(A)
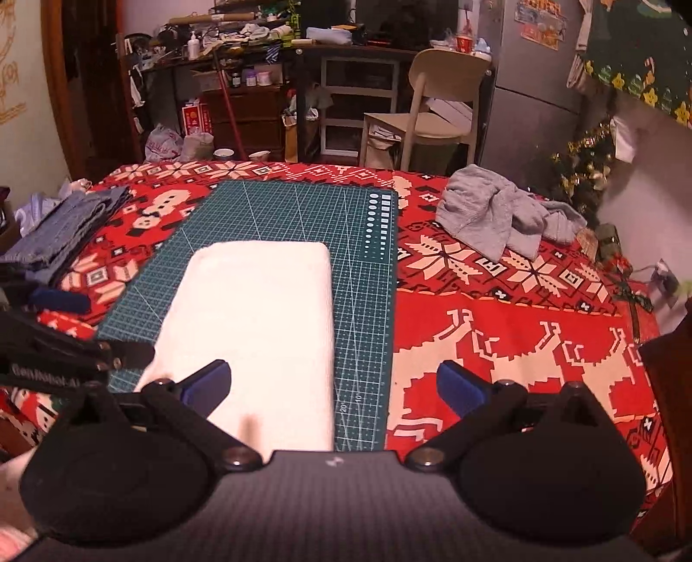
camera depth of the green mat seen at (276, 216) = 17.1 in
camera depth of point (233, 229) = 16.2 in
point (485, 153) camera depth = 55.4 in
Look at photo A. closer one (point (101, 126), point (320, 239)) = Point (320, 239)
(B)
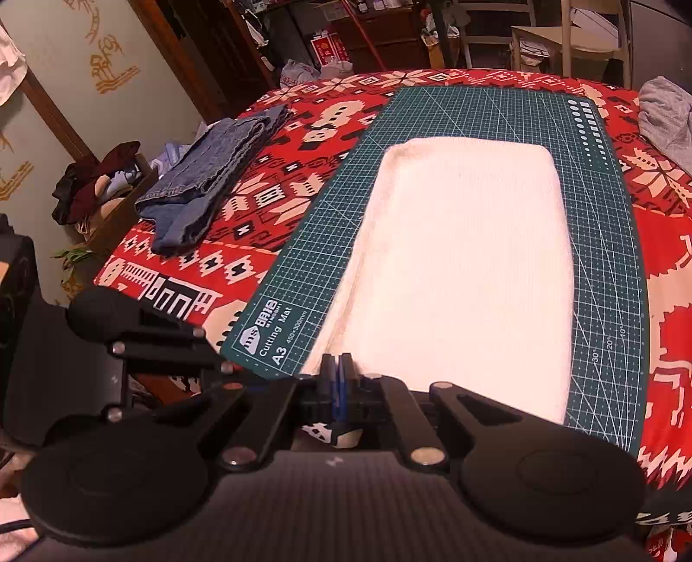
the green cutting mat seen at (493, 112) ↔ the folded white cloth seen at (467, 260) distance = 11.0 in
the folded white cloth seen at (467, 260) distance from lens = 6.3 in
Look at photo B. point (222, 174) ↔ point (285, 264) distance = 7.9 in
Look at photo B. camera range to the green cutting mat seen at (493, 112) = 12.4 in
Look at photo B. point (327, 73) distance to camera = 66.0 in
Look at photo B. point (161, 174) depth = 46.9 in
